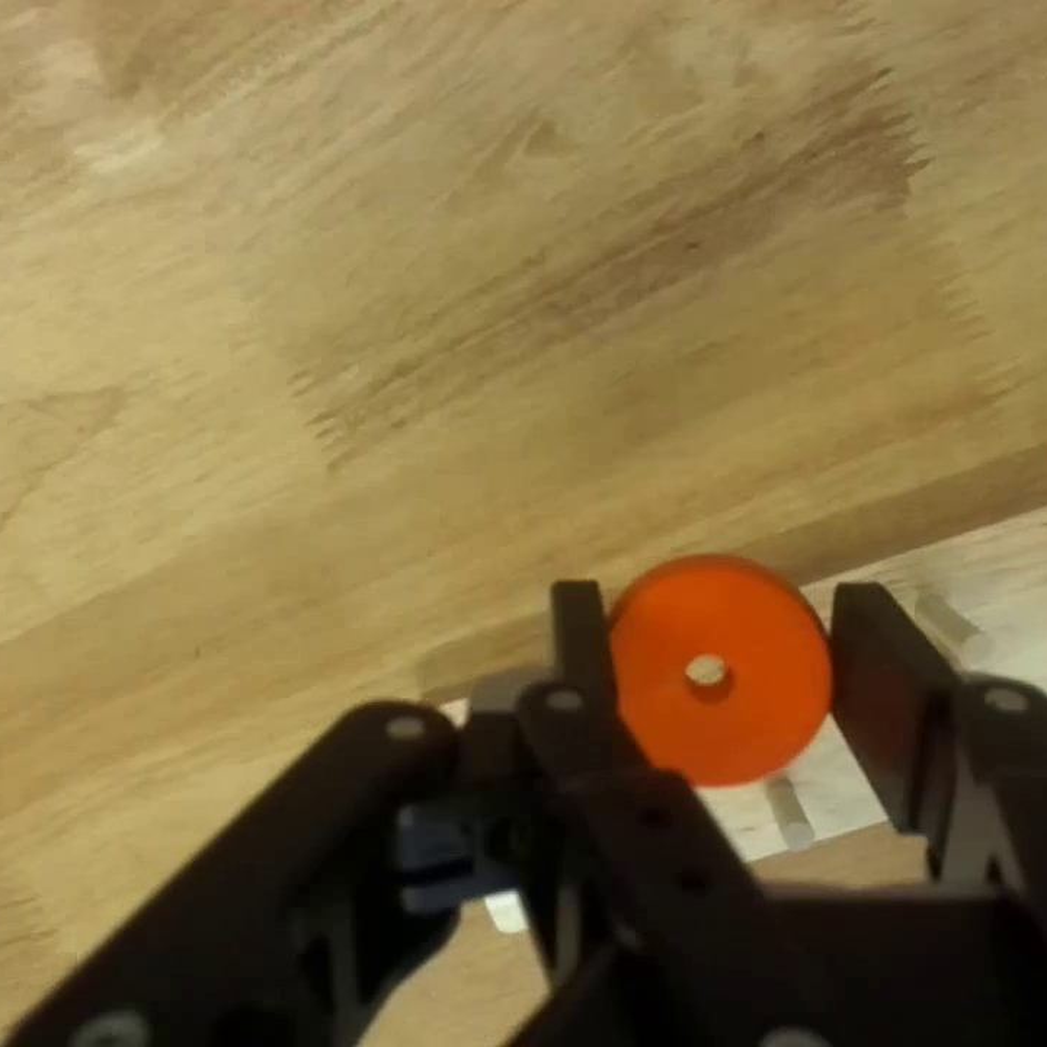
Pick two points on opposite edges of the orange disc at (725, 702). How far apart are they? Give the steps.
Physical span ≈ 3.6 cm
Endpoints: (710, 555), (734, 785)
Apparent span = √((734 - 710)² + (785 - 555)²) = 231 px
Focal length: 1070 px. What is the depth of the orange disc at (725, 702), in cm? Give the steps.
Depth = focal length · physical span / apparent span = 1070 · 3.6 / 231 = 16.7 cm
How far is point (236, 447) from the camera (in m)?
0.229
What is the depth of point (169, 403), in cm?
22.8
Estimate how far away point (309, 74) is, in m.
0.215
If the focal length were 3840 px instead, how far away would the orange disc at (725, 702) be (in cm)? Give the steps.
Depth = focal length · physical span / apparent span = 3840 · 3.6 / 231 = 59.8 cm
